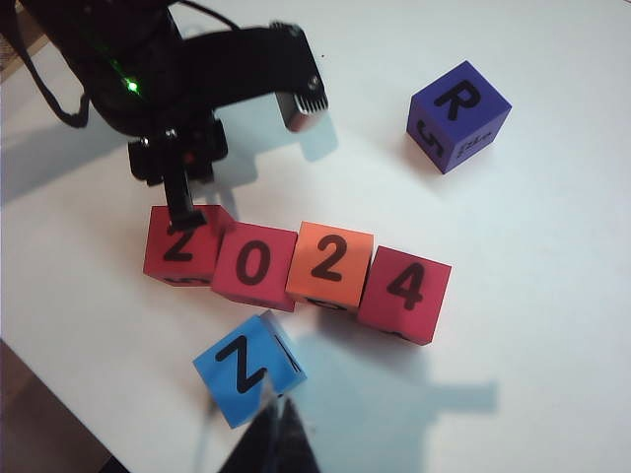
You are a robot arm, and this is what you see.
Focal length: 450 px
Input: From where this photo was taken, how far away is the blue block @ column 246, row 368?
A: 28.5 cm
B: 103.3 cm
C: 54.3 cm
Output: A: 28.5 cm
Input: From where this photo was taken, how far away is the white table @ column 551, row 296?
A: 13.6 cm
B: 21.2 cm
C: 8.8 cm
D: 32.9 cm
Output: D: 32.9 cm
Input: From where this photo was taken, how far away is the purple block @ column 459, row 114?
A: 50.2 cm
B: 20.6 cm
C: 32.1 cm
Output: C: 32.1 cm
